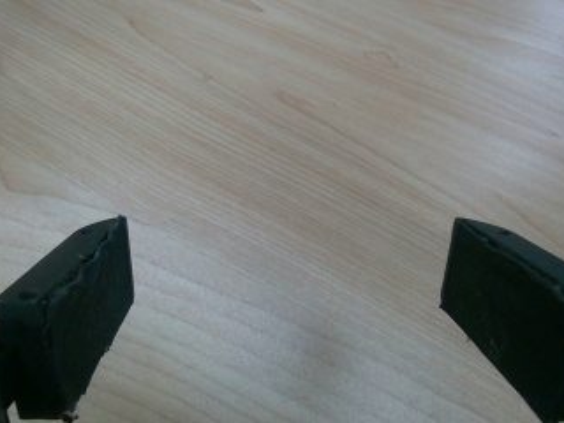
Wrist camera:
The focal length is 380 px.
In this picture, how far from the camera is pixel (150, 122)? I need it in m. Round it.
Around 0.17 m
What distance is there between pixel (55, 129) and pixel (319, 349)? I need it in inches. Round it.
Around 6 in
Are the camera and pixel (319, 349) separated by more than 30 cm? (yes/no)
No
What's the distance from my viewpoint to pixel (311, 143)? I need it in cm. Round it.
Around 18 cm
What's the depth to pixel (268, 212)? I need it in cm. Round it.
Around 16 cm
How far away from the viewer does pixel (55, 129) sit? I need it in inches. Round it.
Around 6 in
